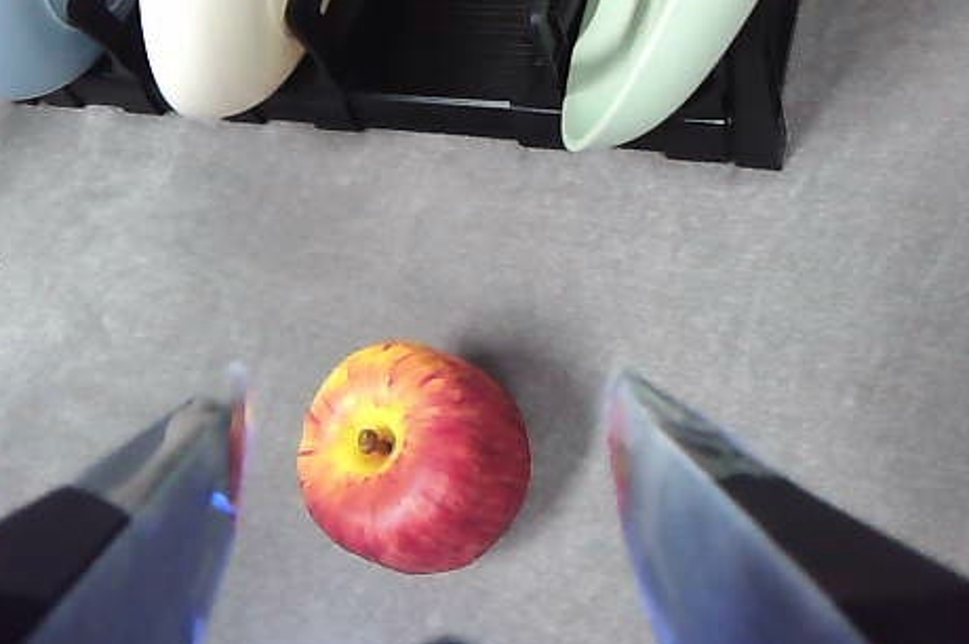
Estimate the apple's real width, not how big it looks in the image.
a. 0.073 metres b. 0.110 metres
a. 0.073 metres

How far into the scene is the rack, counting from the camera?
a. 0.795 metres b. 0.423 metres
b. 0.423 metres

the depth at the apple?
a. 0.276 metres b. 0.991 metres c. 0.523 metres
a. 0.276 metres

